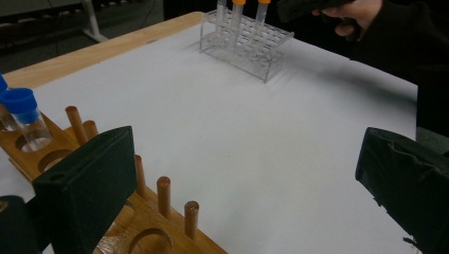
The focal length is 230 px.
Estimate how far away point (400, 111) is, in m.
0.413
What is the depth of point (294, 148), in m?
0.312
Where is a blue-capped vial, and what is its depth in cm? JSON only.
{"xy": [17, 98], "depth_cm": 14.2}
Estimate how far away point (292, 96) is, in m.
0.400
